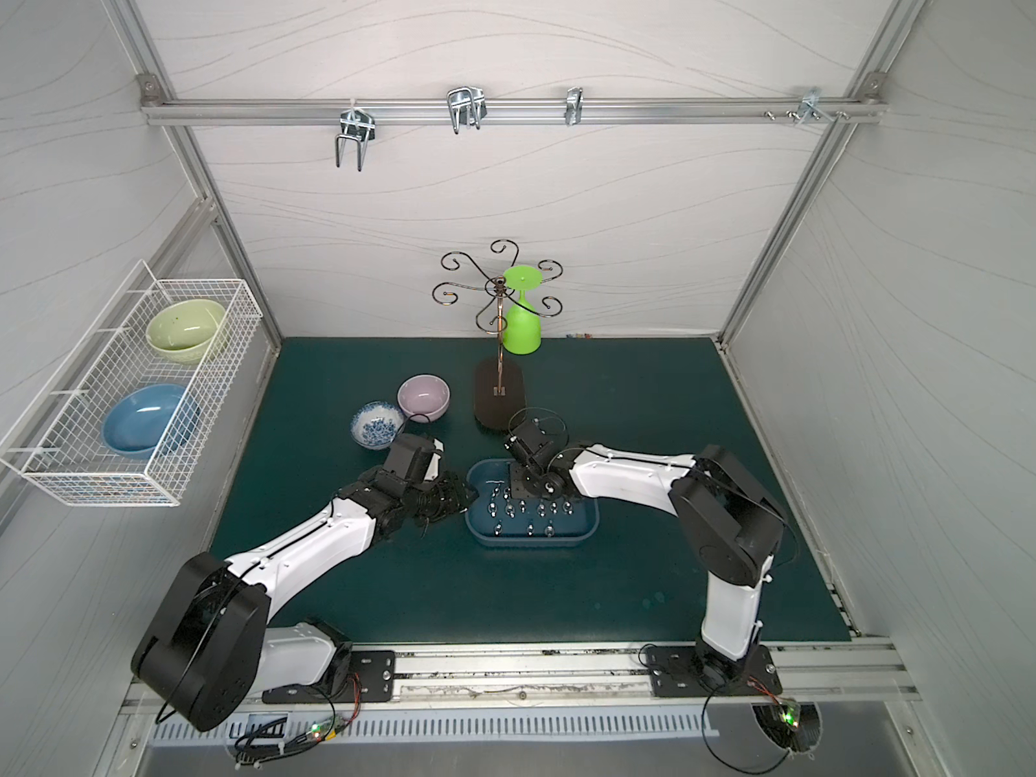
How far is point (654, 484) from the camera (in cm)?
56.2
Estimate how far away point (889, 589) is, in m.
0.789
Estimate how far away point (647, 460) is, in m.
0.594
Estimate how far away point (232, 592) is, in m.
0.457
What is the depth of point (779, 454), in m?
1.075
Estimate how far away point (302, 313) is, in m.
1.204
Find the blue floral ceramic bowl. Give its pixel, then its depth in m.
(378, 425), 1.051 m
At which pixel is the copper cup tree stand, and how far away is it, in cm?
(501, 381), 107.8 cm
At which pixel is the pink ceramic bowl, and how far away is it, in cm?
(422, 397), 107.0 cm
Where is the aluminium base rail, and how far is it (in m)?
(768, 675), 0.751 m
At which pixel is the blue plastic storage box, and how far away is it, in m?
(497, 516), 0.912 m
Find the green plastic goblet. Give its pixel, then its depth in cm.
(522, 324), 94.7 cm
